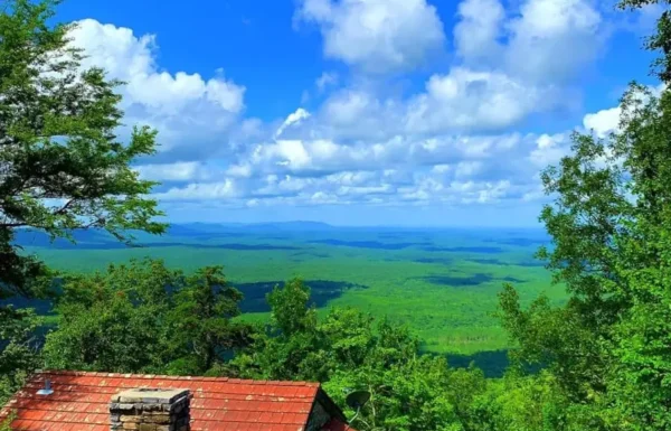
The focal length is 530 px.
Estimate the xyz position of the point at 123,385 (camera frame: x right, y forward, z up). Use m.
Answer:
(-5.10, 12.69, -4.09)

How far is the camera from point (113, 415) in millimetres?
9500

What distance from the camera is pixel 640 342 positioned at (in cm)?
1409

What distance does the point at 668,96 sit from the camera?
1798 centimetres

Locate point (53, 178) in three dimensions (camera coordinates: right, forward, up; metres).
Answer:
(-9.17, 17.11, 1.20)

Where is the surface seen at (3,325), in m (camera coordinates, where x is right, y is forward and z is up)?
(-13.35, 21.20, -4.41)

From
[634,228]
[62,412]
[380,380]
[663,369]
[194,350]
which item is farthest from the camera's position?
[194,350]

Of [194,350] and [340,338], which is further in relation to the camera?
[194,350]

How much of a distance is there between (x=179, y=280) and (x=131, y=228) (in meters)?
26.2

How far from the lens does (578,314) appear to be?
22953mm

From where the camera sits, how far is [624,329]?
15266mm

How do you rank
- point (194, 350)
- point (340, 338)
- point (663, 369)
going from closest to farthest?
point (663, 369) → point (340, 338) → point (194, 350)

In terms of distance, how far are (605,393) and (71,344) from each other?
28330 mm

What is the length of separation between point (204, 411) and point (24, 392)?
4695 millimetres

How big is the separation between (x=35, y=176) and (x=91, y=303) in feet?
63.6

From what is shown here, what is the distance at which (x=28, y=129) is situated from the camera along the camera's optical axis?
1573 cm

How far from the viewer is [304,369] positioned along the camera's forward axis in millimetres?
26594

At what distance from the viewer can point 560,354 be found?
2264cm

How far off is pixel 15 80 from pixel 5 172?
9.37 ft

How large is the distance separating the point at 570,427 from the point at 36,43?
76.9 ft

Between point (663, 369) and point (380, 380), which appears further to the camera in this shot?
point (380, 380)

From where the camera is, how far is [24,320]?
2586 centimetres
